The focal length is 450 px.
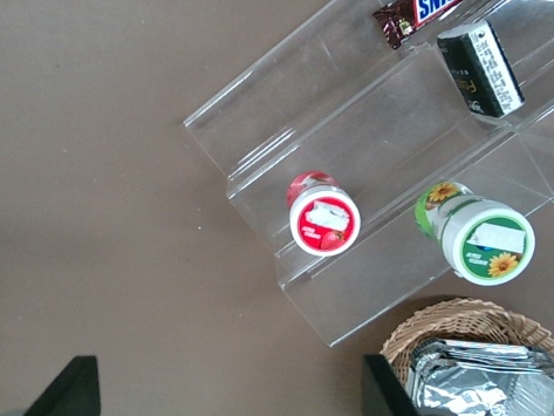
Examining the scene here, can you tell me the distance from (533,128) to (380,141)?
0.456 ft

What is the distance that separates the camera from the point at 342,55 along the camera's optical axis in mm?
485

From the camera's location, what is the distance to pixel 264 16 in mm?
470

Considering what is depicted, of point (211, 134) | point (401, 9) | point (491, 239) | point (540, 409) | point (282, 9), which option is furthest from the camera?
point (540, 409)

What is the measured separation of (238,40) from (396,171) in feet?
0.712

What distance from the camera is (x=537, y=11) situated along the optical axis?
472mm

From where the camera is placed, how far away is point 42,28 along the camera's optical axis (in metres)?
0.463

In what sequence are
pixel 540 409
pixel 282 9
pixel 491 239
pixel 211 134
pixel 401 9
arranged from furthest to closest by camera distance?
pixel 540 409, pixel 211 134, pixel 282 9, pixel 401 9, pixel 491 239

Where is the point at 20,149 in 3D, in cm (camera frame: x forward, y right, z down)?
(49.7, -29.0, -6.6)

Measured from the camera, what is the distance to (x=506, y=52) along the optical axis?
483 mm

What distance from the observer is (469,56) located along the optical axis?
1.169 feet

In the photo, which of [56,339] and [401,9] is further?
[56,339]

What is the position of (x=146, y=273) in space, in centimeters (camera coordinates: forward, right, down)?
(54.5, -15.8, 8.0)

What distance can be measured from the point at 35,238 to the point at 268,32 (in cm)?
36.1

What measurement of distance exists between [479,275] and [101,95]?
40.9cm

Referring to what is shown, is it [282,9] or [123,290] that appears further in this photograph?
[123,290]

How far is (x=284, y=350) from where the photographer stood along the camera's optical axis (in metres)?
0.582

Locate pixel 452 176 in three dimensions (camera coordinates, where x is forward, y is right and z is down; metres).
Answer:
(0.373, 0.143, -0.026)

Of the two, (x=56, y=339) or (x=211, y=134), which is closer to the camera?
(x=211, y=134)

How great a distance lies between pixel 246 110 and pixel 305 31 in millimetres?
104

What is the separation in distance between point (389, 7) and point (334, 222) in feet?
0.751

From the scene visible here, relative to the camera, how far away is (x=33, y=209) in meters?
0.516

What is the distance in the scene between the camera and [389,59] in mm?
488
